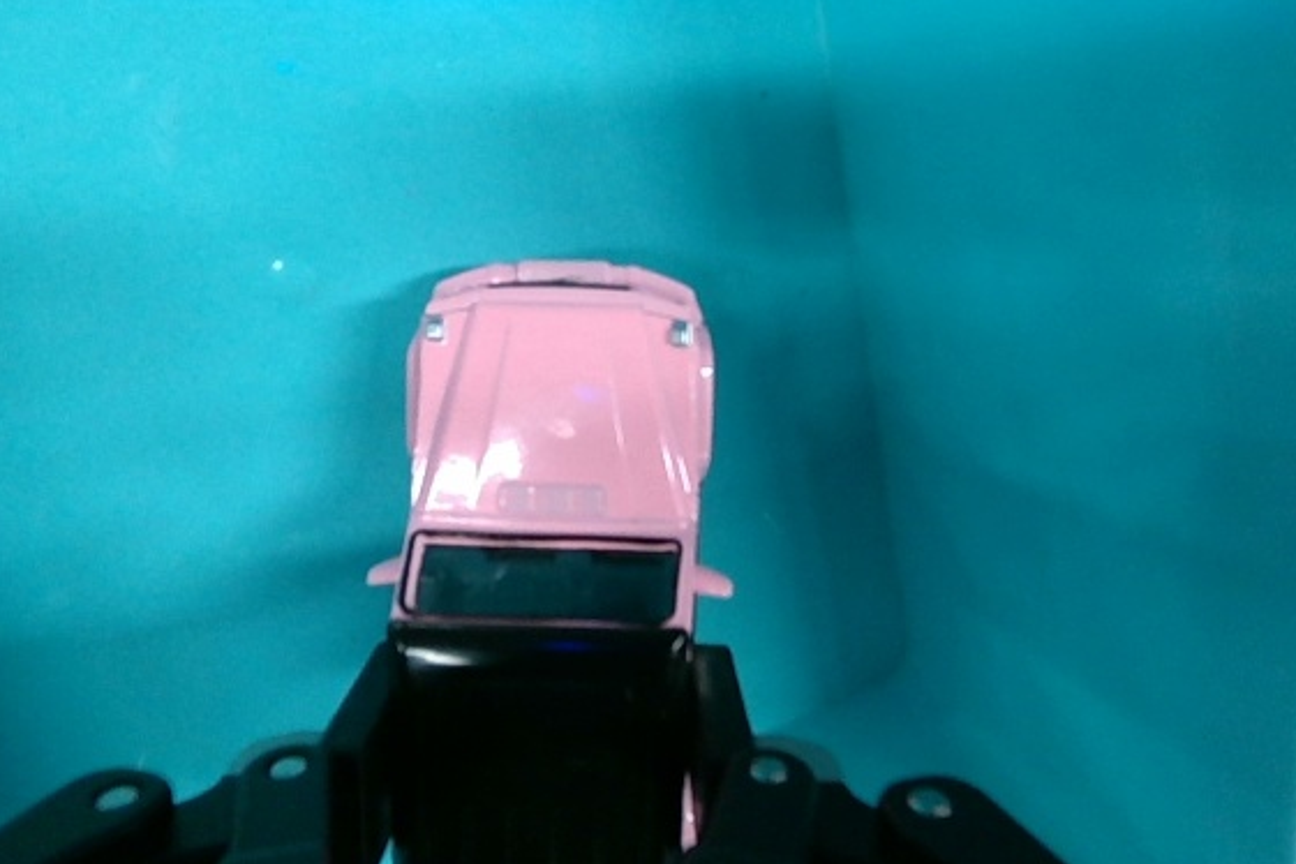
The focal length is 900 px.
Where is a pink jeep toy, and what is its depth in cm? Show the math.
Pixel: (560, 375)
Endpoints: (410, 440), (710, 450)
Apparent span = √((710 − 410)² + (450 − 440)²) = 300 px
True span ≈ 4.8 cm
Distance = focal length × true span / apparent span = 900 × 4.8 / 300 = 14.4 cm
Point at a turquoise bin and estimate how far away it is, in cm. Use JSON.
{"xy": [966, 98], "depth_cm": 15.4}
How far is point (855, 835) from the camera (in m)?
0.109
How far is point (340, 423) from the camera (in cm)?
17.3
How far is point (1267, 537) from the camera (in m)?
0.130
